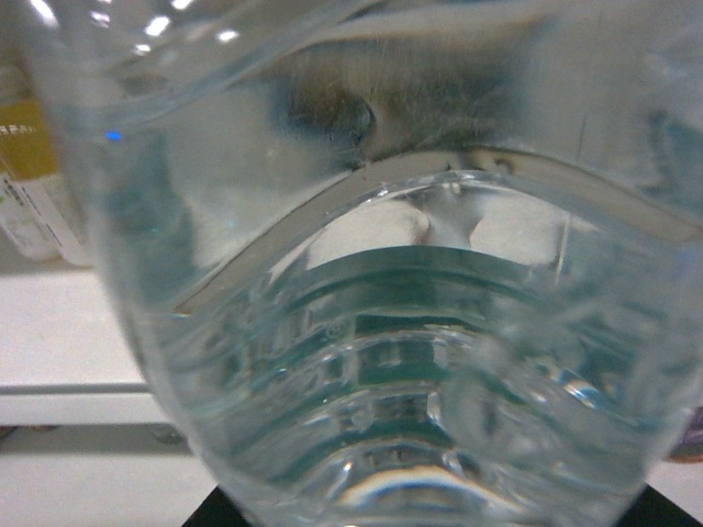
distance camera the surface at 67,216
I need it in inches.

about 14.2 inches

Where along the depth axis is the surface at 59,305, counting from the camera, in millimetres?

about 440 millimetres

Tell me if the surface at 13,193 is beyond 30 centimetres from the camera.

yes

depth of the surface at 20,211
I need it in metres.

about 0.396 metres

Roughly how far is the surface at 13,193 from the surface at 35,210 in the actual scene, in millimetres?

about 32 millimetres

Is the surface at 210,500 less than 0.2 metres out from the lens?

yes

